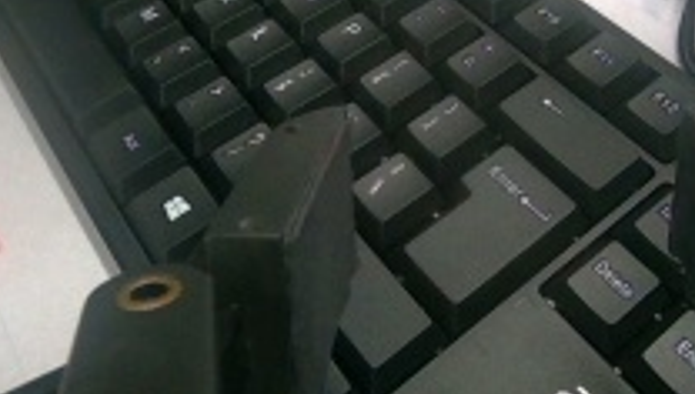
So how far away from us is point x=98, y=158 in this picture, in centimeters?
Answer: 17.6 centimeters
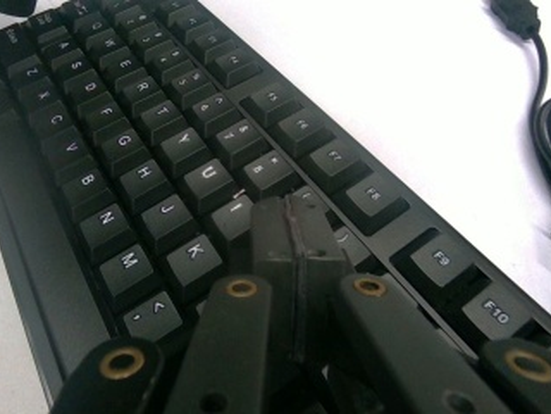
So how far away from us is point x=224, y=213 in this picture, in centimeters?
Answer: 12.2 centimeters
